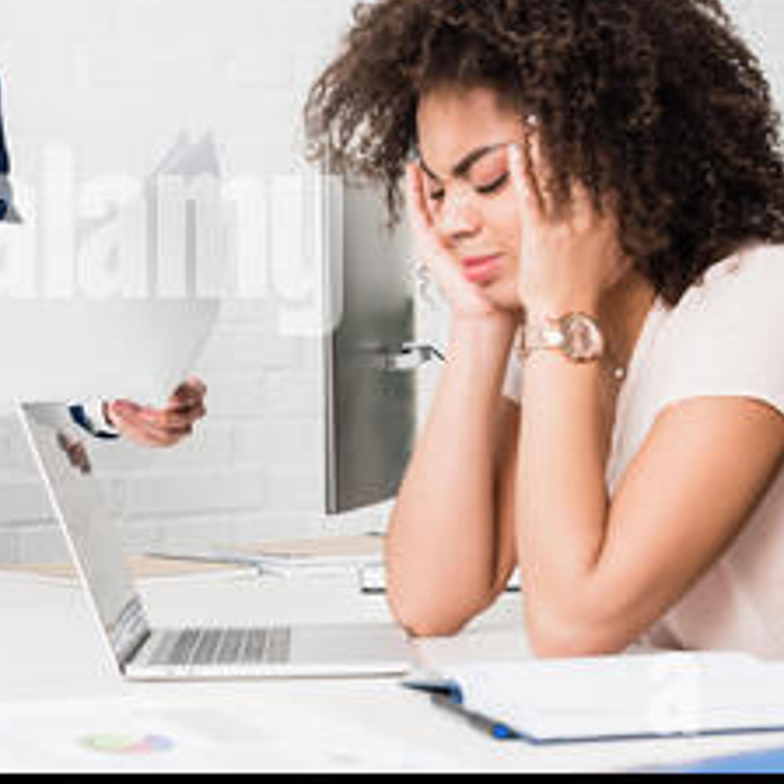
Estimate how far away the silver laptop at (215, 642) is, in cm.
140.1
